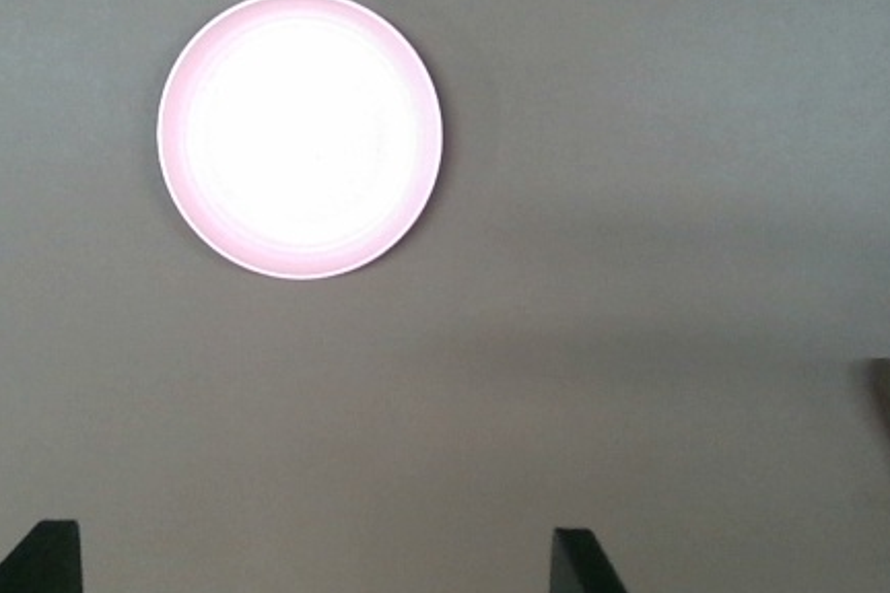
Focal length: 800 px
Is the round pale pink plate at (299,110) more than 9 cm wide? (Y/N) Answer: Y
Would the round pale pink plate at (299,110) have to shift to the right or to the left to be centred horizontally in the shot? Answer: Right
